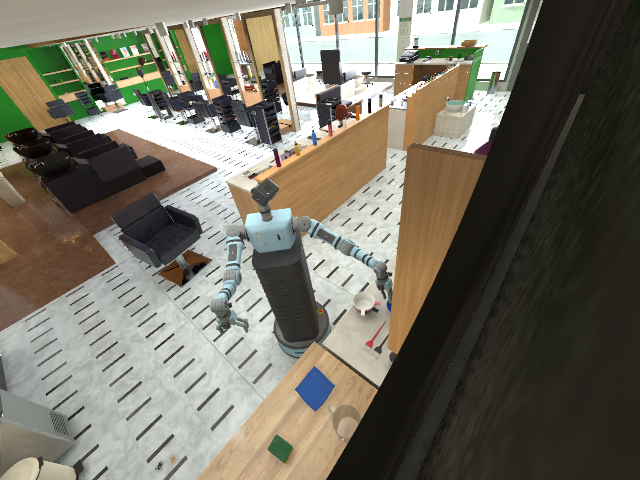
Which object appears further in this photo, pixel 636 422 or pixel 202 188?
pixel 202 188

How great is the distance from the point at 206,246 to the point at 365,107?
6053mm

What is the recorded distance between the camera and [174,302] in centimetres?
303.0

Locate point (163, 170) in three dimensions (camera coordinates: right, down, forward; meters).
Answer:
(-3.305, -1.468, 5.596)

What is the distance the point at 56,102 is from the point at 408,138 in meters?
11.927

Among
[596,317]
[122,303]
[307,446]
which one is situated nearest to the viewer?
[596,317]

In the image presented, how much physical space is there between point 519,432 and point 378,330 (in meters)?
1.216

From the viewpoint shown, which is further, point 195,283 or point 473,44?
point 473,44

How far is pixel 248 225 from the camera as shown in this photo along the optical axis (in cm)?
155.0

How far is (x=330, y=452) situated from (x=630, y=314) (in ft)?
4.140

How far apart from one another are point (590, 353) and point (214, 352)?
2.762 m

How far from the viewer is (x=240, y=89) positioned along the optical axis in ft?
23.120

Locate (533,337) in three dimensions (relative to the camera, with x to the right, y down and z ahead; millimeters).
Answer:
(390, 178, 484)

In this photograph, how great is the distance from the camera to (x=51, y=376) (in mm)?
2536

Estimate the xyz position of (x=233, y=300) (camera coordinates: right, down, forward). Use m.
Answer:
(-0.962, 0.673, 2.948)

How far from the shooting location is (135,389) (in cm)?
234.6

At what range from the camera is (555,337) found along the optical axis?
14.51 inches

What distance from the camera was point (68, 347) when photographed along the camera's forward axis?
2.755m

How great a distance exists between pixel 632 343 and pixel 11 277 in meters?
5.617

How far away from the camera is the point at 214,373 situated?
2366 millimetres

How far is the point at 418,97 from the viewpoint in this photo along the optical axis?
4436mm

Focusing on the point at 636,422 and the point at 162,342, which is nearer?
the point at 636,422

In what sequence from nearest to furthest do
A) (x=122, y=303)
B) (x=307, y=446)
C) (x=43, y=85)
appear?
(x=307, y=446) → (x=122, y=303) → (x=43, y=85)
